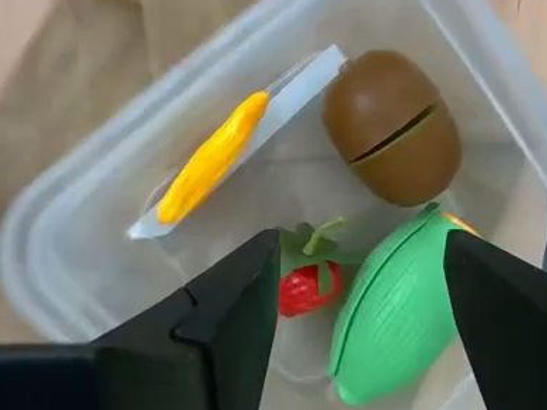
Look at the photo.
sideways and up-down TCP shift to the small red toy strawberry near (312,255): 0.7in left and 1.8in down.
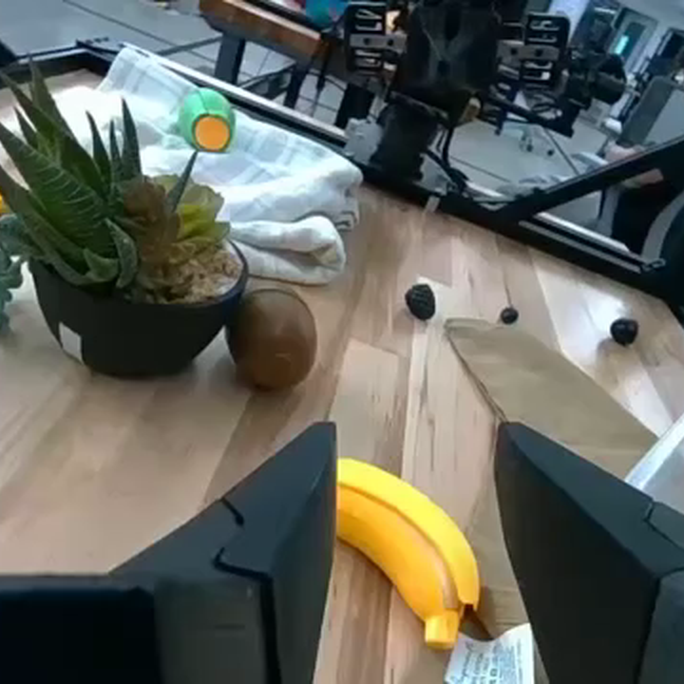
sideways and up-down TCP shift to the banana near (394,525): 0.0in left and 4.0in down.
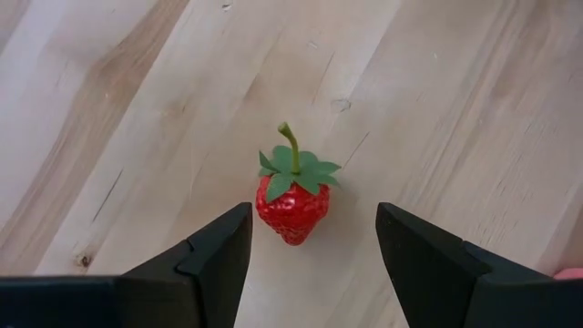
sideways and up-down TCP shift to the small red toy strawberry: 0.4in left and 0.1in up.
